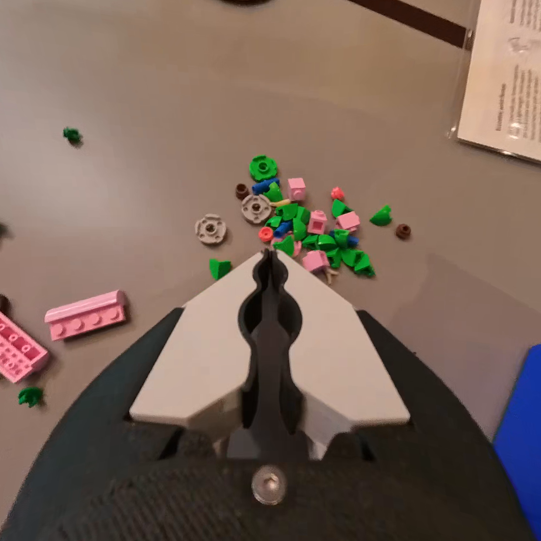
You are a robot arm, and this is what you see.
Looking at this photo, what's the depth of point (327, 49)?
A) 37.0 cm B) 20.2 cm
B)

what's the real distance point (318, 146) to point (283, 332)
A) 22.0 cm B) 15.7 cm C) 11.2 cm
C)

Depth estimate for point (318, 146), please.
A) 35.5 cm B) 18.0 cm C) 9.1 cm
B)

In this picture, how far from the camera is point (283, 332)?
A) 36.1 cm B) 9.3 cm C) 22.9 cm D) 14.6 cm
D)

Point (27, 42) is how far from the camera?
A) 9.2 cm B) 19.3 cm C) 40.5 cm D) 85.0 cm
B)

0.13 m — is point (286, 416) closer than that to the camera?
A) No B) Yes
B)

